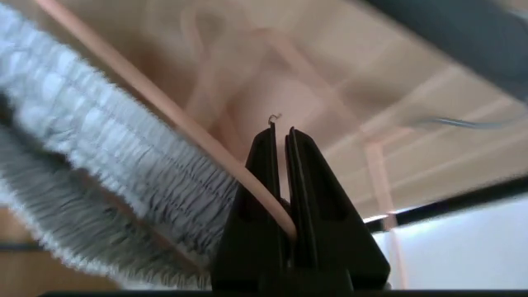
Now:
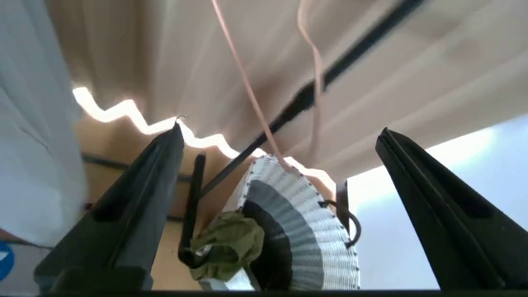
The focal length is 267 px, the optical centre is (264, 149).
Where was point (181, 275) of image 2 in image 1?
out of view
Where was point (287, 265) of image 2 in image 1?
out of view
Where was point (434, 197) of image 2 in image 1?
on the gripper
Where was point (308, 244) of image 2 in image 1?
out of view
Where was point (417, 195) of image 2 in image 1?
on the gripper
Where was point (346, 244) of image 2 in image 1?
out of view
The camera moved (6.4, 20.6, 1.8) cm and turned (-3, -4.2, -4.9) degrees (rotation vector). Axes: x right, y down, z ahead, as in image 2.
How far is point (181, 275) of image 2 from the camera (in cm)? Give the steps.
In image 1: out of view, so can't triangulate
Depth by eye ≈ 88.3 cm
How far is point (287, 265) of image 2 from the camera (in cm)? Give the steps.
In image 1: out of view, so can't triangulate
Depth by eye ≈ 93.5 cm
